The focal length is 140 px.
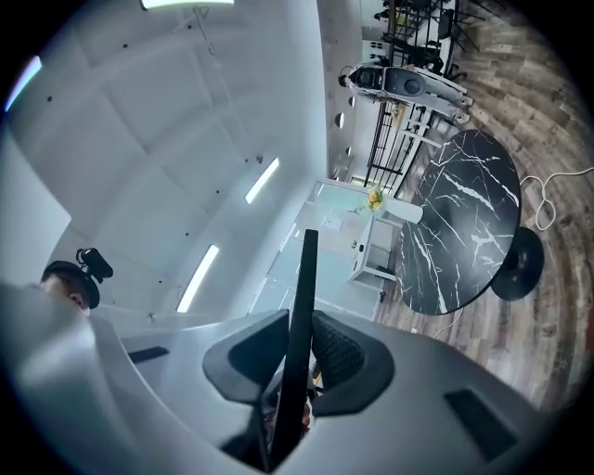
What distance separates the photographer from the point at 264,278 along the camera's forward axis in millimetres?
3102

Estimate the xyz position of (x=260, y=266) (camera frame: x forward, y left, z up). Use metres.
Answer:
(3.232, 0.935, -0.620)

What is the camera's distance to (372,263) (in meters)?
2.88

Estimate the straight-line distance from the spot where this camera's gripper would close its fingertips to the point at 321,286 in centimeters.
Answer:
294.3

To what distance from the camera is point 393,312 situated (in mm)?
1772

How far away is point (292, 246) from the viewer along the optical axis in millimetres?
3346

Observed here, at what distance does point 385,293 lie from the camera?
2366mm

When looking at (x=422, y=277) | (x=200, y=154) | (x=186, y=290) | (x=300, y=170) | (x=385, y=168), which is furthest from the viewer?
(x=300, y=170)

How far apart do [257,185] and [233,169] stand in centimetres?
99.5

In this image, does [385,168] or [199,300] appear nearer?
[199,300]

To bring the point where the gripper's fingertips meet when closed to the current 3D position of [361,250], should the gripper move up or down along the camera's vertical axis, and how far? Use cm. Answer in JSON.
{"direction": "down", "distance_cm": 11.1}

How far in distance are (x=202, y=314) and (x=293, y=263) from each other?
2351mm

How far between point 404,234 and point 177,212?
319.6 cm

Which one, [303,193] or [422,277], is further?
[303,193]

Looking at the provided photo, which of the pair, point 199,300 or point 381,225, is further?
point 381,225

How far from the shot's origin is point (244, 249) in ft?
11.97

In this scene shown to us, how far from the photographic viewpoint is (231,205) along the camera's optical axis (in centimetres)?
313.1

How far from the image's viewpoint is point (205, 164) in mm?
2241

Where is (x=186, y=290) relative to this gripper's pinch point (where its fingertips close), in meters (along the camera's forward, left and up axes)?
(1.657, 1.763, -0.729)

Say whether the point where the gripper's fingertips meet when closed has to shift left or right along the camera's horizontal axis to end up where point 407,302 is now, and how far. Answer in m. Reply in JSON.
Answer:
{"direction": "right", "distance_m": 0.498}

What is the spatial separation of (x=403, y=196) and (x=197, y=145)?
14.928 ft

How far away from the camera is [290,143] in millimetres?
3541

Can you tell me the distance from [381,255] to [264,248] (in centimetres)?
278.3

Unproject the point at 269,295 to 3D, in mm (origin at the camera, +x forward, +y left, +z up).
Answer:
(2944, 664, -1213)

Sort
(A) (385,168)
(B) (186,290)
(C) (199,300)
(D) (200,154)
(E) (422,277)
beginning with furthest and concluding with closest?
(A) (385,168), (C) (199,300), (D) (200,154), (B) (186,290), (E) (422,277)

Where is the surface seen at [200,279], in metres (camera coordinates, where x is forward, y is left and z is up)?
(1.974, 1.616, -0.639)

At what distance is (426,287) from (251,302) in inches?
125.02
